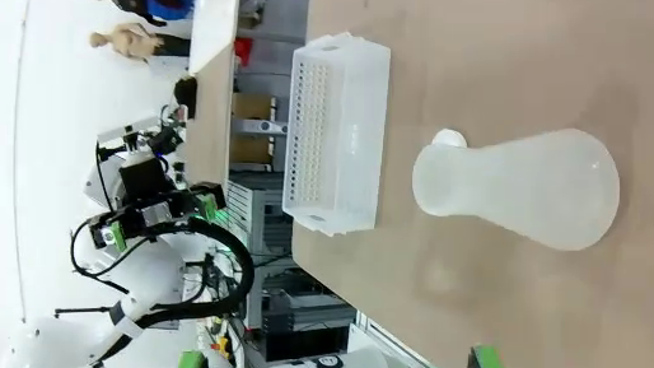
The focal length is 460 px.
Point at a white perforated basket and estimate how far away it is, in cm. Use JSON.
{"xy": [322, 166], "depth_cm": 81.0}
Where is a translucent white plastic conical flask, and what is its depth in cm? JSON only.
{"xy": [547, 187], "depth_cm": 29.8}
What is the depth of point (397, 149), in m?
0.62
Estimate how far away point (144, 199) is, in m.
0.50
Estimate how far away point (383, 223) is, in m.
0.66
